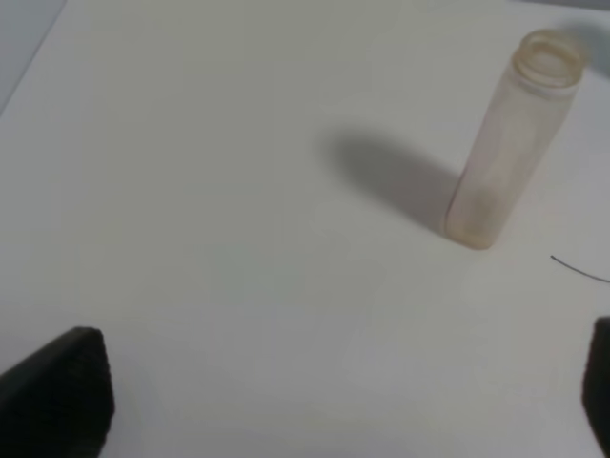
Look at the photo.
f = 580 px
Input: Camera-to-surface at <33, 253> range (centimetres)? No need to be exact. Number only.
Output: 41
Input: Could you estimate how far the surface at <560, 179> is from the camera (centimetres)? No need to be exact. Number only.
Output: 46
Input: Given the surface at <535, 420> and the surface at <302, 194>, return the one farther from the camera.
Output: surface at <302, 194>
